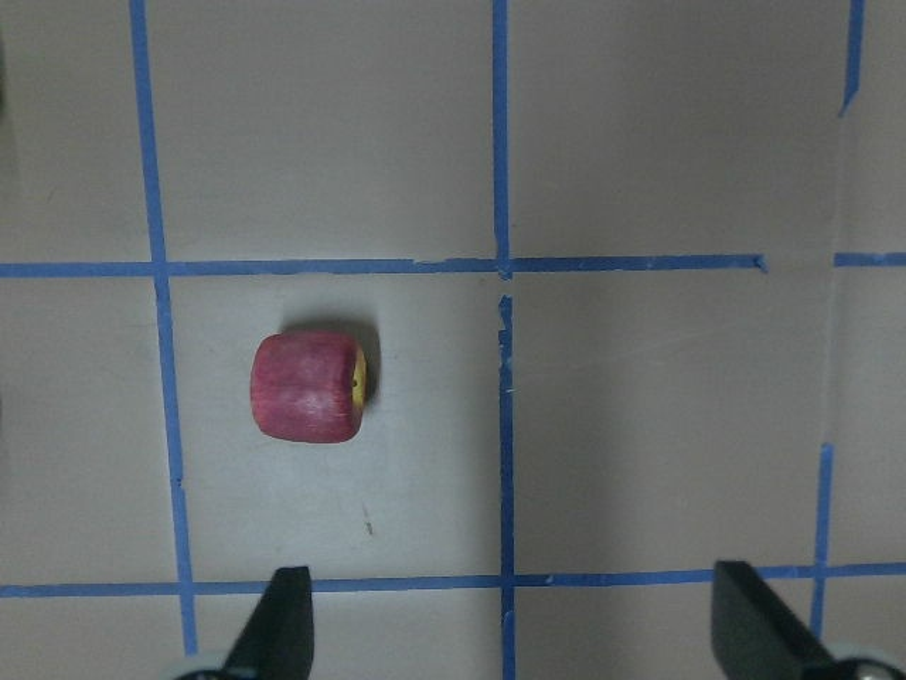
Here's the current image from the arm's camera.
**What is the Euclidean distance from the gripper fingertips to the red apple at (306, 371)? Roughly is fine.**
0.28 meters

